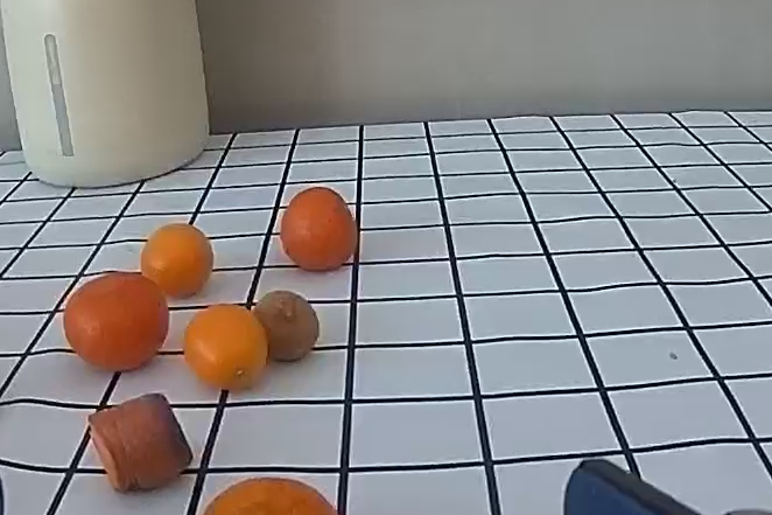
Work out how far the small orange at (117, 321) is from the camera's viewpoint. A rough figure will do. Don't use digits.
thirteen inches
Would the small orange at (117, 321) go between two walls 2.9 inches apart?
yes
